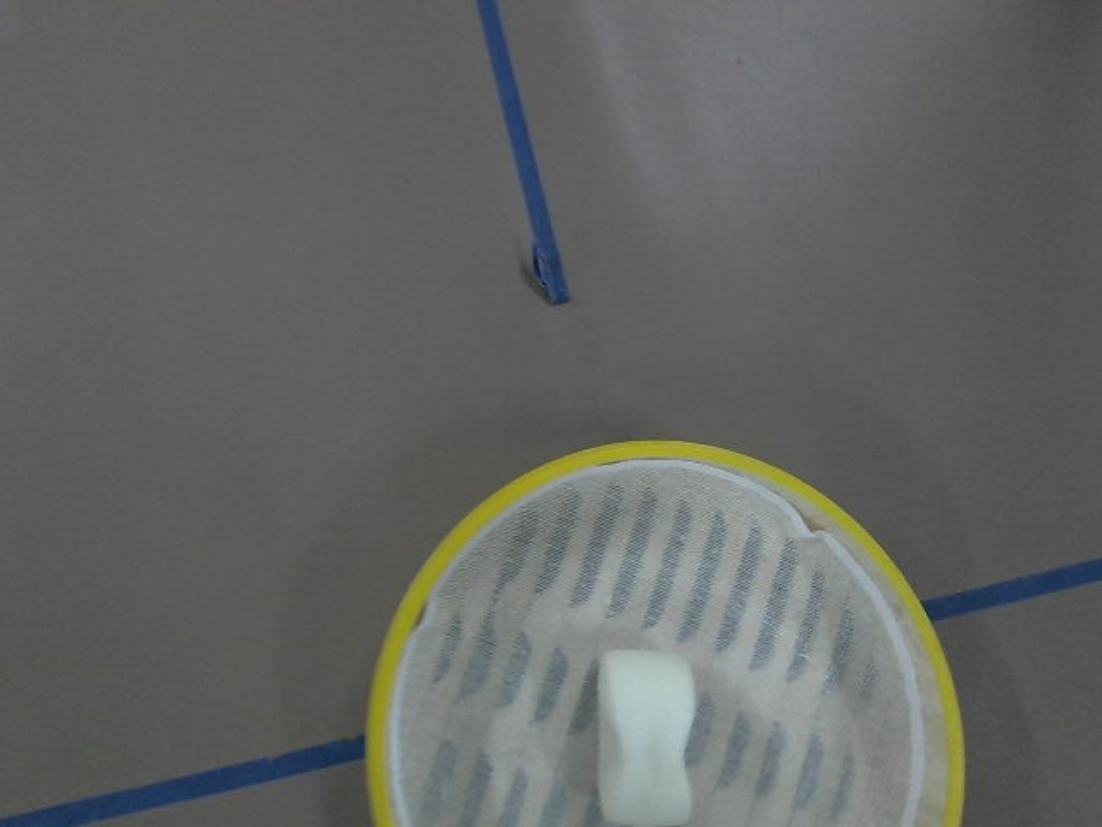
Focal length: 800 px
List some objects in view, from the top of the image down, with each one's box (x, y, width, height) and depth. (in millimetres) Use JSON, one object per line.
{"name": "blue tape", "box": [477, 0, 93, 305], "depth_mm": 391}
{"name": "blue tape", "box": [923, 558, 179, 62], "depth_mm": 372}
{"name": "white plastic object", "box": [597, 650, 99, 177], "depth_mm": 319}
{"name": "blue tape", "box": [0, 736, 365, 91], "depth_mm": 340}

